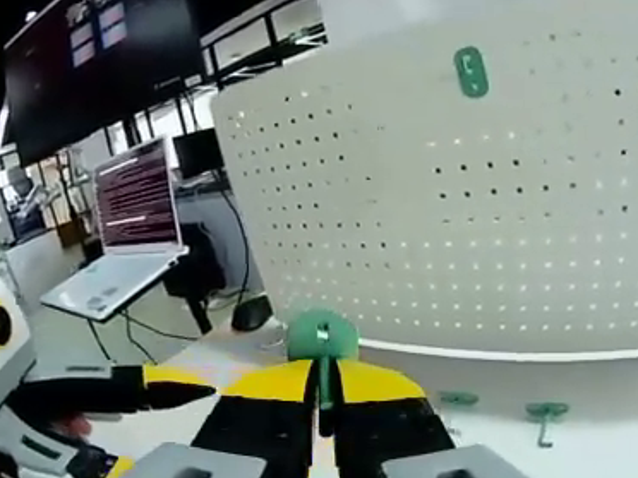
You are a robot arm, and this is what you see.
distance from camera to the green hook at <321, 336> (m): 0.126
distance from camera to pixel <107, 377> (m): 0.195
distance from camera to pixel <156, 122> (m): 5.482
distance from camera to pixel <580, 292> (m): 0.290
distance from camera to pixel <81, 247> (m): 3.994
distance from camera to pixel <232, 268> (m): 2.744
